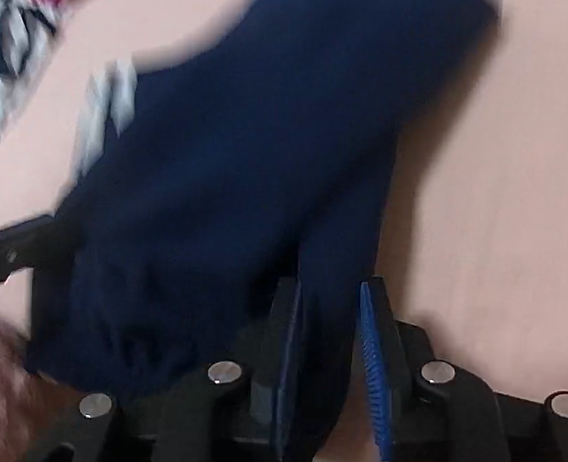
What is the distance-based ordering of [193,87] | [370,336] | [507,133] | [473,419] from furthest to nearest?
[193,87], [507,133], [370,336], [473,419]

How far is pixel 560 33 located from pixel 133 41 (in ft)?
0.901

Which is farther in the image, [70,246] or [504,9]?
[70,246]

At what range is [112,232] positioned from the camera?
163 millimetres

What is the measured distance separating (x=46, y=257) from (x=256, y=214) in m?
0.115

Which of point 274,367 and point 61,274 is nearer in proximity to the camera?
point 274,367

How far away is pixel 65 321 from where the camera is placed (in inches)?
6.91

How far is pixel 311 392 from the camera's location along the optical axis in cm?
12.0

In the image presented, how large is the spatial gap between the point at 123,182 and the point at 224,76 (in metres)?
0.062

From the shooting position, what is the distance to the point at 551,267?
0.111m

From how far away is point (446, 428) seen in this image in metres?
0.065

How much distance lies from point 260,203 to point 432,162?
0.202ft

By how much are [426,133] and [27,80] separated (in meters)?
0.404

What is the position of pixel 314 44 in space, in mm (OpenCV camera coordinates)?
(11, -72, 153)

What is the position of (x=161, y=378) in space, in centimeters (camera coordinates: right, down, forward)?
(-4.7, 5.6, 14.9)

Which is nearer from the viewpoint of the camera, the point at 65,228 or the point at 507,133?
the point at 507,133

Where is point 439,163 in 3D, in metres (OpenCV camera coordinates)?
(0.054, -0.023, 0.140)

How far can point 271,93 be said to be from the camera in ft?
0.506

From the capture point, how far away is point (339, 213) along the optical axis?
13.5 cm

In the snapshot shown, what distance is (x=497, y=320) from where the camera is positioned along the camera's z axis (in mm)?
114

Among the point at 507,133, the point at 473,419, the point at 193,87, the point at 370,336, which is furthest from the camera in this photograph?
the point at 193,87

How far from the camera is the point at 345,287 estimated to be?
12.7cm
